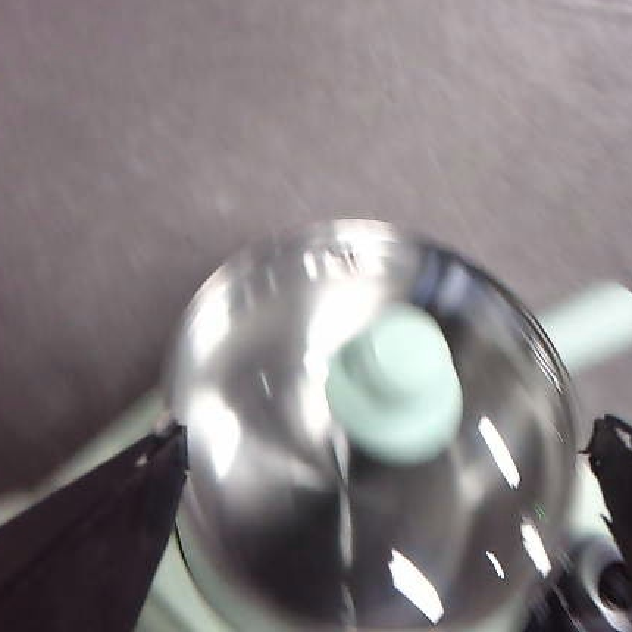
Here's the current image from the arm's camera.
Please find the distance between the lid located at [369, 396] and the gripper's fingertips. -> 0.101 meters
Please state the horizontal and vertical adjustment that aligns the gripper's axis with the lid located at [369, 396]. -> 0.008 meters to the left, 0.044 meters down
